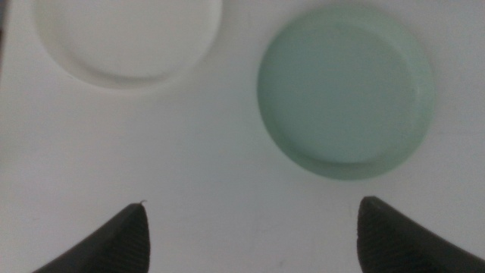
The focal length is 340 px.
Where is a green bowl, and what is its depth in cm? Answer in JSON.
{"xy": [345, 90], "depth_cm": 36.8}
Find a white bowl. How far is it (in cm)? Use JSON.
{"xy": [124, 38], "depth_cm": 35.5}
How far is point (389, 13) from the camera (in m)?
0.386
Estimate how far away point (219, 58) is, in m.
0.363
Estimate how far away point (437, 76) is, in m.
0.378
